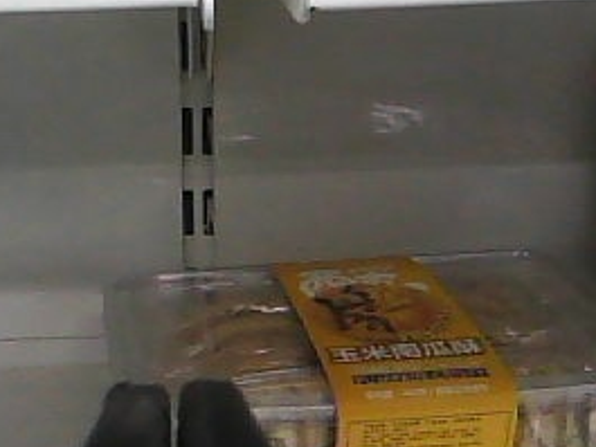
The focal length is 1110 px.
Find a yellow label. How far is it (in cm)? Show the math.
Position in the image: (396, 403)
Endpoints: (338, 418), (513, 379)
Size in the image = sqrt((513 - 338)**2 + (418 - 379)**2) = 179 px
Real size ~ 7.3 cm
Depth = focal length * real size / size in the image = 1110 * 7.3 / 179 = 45.3 cm
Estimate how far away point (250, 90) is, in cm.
61.4
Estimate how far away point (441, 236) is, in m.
0.638
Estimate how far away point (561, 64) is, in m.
0.608
